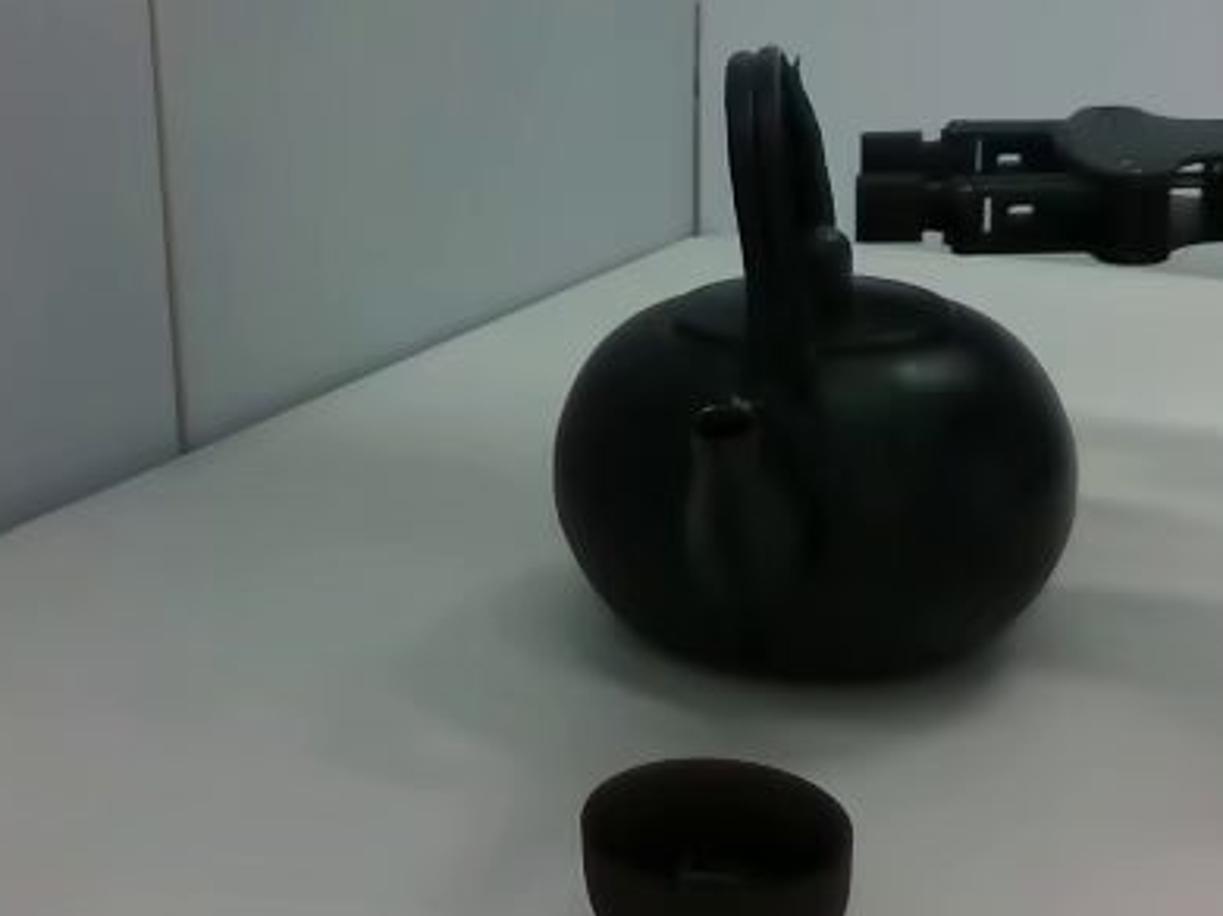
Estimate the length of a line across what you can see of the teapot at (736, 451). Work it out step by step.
Actual size: about 11.5 cm
Edges: (586, 575), (933, 291)
Size in the image = sqrt((933 - 586)^2 + (575 - 291)^2) = 448 px
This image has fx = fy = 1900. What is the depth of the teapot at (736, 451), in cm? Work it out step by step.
Depth = focal length * actual size / size in the image = 1900 * 11.5 / 448 = 48.8 cm
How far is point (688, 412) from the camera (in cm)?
46.9
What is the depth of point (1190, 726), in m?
0.46
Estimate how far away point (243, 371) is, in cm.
71.1
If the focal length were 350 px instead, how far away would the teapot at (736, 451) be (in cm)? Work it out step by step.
Depth = focal length * actual size / size in the image = 350 * 11.5 / 448 = 9.0 cm
